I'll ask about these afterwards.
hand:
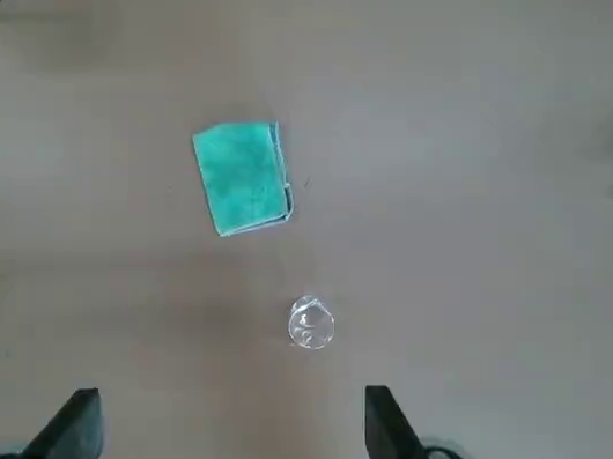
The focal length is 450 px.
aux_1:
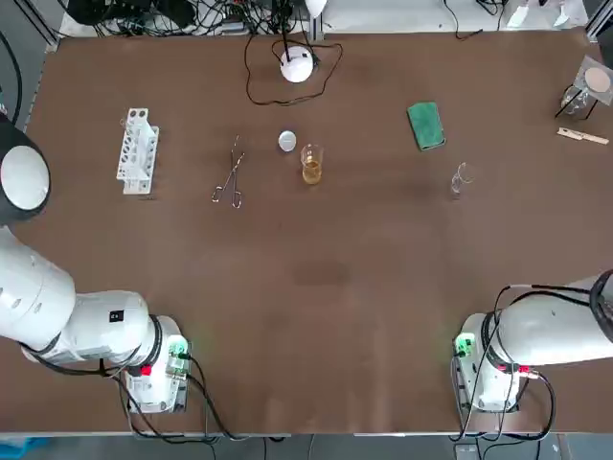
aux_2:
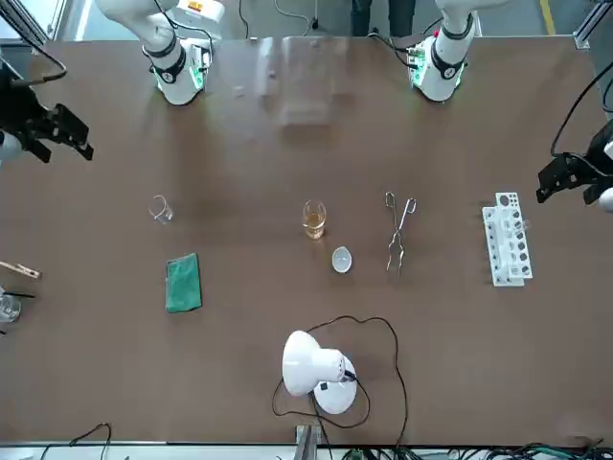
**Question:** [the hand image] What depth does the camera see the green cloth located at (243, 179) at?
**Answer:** 62 centimetres

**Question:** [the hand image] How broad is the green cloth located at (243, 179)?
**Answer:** 12 centimetres

